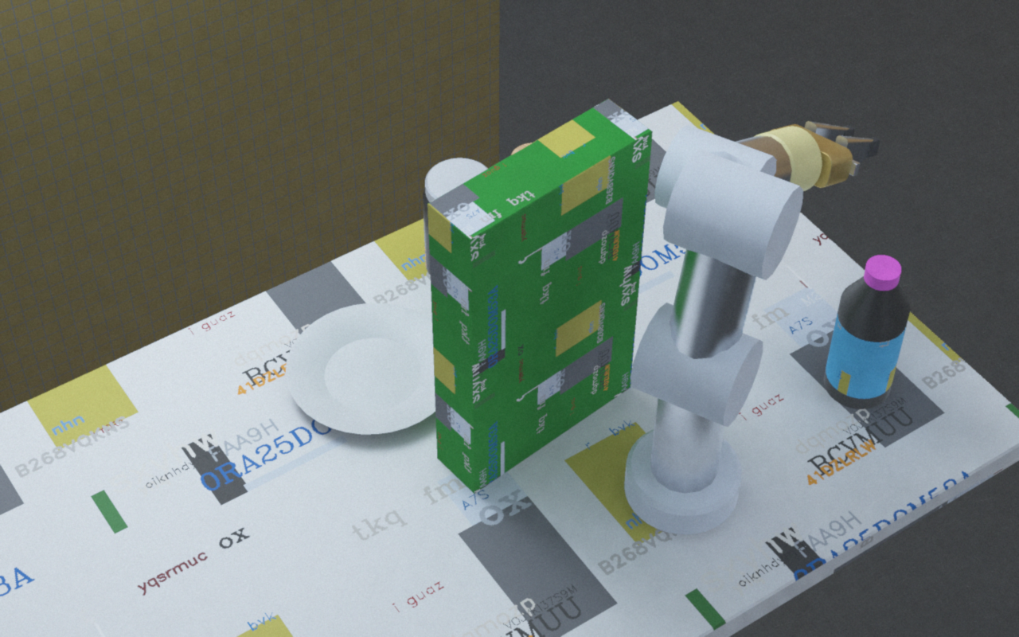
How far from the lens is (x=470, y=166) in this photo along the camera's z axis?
5.553ft

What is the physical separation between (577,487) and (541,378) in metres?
0.112

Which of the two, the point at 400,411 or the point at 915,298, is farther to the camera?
the point at 915,298

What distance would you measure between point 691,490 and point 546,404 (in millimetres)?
145

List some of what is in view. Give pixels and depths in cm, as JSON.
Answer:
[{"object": "bottle", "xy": [868, 336], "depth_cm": 157.7}, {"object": "plate", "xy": [365, 369], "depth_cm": 167.2}]

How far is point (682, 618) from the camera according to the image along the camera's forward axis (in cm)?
149.8

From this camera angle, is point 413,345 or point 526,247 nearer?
point 526,247

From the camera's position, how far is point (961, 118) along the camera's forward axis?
3.115m

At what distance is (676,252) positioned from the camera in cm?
177.9

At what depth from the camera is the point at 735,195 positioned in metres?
1.347

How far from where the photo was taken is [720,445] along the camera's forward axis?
1.519 meters

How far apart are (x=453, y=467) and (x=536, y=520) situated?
0.088m

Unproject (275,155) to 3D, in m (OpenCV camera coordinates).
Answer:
(-0.278, -0.193, 2.158)

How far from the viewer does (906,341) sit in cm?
170.3

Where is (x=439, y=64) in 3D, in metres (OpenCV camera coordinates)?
(-0.085, -0.310, 2.222)

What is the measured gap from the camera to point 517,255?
1404 millimetres

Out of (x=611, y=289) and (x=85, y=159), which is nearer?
(x=611, y=289)

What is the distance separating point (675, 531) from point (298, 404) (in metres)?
0.357
